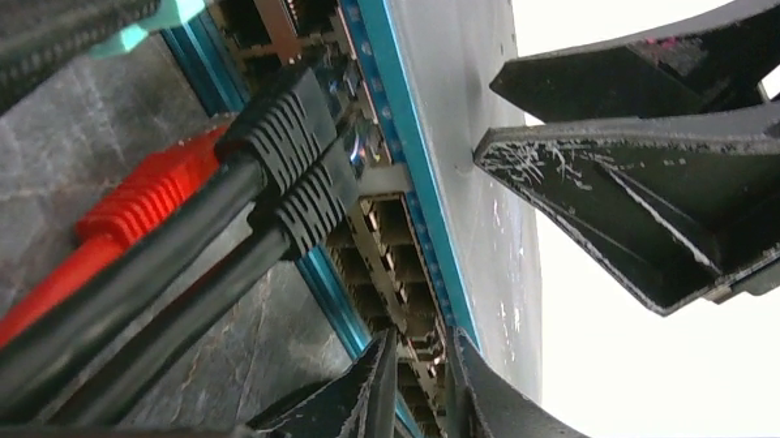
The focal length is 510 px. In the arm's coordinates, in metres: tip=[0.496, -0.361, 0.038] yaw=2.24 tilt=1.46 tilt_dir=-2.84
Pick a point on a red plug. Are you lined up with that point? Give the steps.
Red plug: at (166, 179)
Spot straight below the gripper: (419, 339)
Gap right in the picture ≈ -0.085 m
Gap up in the picture ≈ 0.010 m
Picture right, in the arm's axes = (cos(yaw), sin(yaw)) = (cos(2.24), sin(2.24)) = (-0.620, 0.784)
Picture up, in the arm's axes = (-sin(yaw), cos(yaw)) = (-0.784, -0.620)
Move = gap right * picture right + gap up * picture up = -0.085 * (-0.620, 0.784) + 0.010 * (-0.784, -0.620) = (0.045, -0.073) m
Target = tip + move = (0.496, -0.361) + (0.045, -0.073) = (0.541, -0.434) m
Distance to move = sqrt(0.045^2 + (-0.073)^2) = 0.086 m
Lined up (within 0.02 m)? 0.086 >= 0.02, so no
